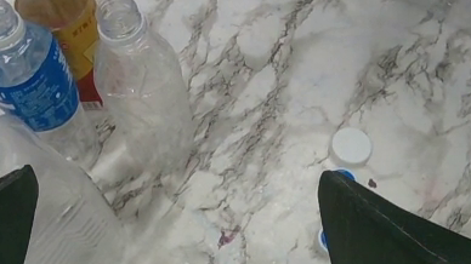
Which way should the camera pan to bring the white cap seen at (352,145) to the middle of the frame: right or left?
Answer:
Right
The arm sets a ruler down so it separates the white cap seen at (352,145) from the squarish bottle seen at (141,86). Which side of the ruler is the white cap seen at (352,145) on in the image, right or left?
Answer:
Right
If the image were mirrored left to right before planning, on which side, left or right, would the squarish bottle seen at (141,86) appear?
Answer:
Right
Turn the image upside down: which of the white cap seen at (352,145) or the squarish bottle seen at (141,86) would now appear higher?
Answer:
The white cap
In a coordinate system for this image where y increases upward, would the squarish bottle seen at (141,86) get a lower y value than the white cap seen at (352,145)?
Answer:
No
